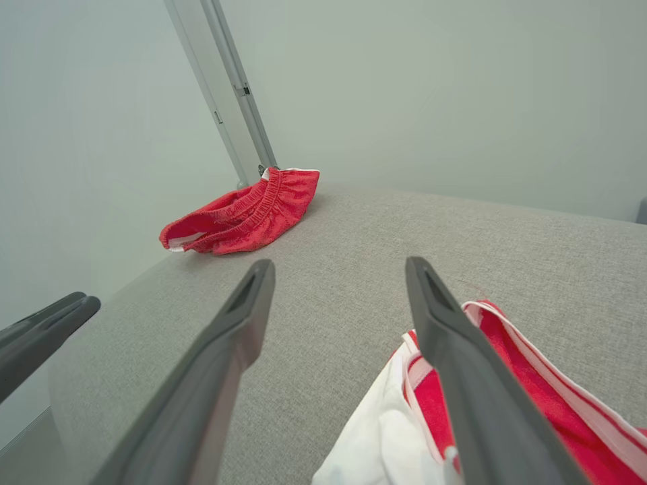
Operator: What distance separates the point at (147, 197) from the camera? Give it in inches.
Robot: around 30.7 inches
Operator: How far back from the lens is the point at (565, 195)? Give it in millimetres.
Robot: around 600 millimetres
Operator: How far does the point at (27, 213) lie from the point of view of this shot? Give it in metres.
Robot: around 0.601 metres
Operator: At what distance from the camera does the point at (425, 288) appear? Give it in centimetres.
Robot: around 9.3 centimetres
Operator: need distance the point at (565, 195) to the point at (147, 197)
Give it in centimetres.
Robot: around 88.6 centimetres
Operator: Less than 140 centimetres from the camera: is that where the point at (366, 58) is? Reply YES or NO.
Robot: YES
